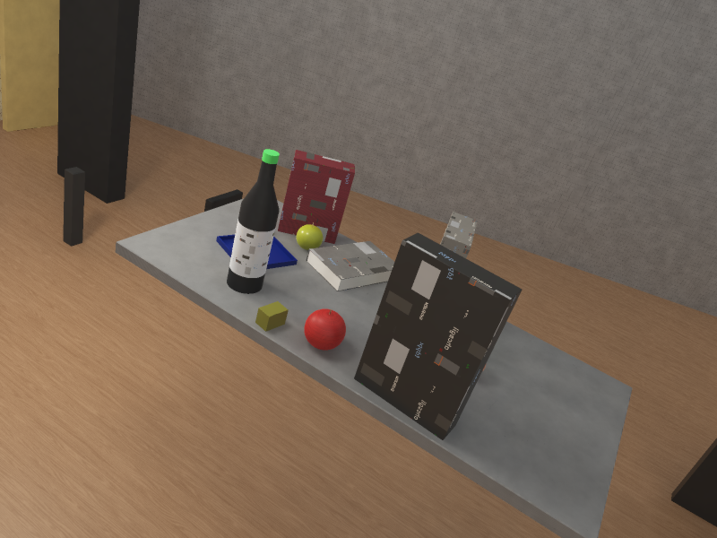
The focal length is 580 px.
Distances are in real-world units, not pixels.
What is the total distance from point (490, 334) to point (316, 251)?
0.590 m

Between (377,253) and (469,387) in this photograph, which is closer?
(469,387)

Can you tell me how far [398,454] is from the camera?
1974mm

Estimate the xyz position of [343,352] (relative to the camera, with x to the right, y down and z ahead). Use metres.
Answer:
(-0.029, 0.163, 1.139)

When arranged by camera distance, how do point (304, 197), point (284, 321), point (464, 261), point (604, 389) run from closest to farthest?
point (464, 261) → point (284, 321) → point (604, 389) → point (304, 197)

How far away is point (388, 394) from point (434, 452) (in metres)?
0.126

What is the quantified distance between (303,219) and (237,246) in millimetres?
325

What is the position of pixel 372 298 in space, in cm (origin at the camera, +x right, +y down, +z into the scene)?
(3.2, 6.7, 133.7)

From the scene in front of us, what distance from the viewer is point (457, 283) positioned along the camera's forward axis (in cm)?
90.1

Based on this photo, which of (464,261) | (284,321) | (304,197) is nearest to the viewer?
(464,261)

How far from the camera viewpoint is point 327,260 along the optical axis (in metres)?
1.360

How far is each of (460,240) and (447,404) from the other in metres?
0.385

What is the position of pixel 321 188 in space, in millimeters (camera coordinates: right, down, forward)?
(-91, -196, 1429)

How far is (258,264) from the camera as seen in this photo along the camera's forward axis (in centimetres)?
118.8

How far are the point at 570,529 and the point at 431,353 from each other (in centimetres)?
34.7

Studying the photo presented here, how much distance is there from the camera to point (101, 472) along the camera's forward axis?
1.622 meters

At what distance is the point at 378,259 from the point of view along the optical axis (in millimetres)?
1431

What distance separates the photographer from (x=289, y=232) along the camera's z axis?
1488 mm

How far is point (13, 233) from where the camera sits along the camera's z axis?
2444 millimetres

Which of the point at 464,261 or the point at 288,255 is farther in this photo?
the point at 288,255

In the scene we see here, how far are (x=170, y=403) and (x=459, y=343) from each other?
1276mm

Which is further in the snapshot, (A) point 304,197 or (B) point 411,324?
(A) point 304,197

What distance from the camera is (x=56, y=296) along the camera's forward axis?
218.6cm
